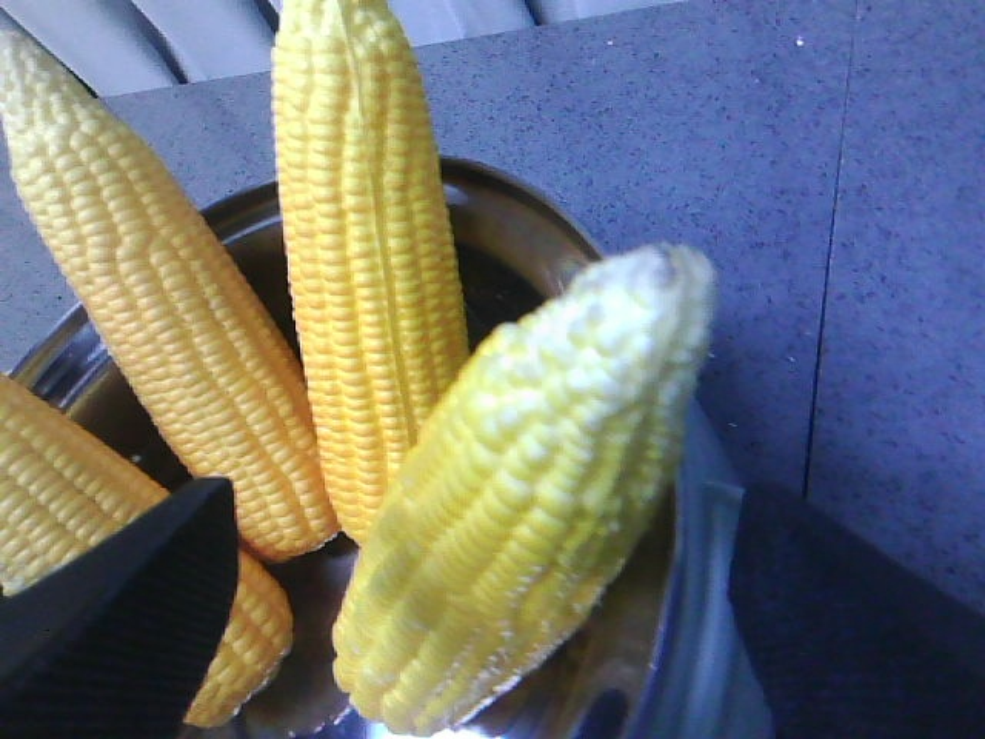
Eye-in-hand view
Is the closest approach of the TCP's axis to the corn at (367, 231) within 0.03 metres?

No

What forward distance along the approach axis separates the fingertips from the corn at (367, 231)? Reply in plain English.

Looking down the gripper's axis, the fingertips are behind the corn at (367, 231) by 9.1 centimetres.

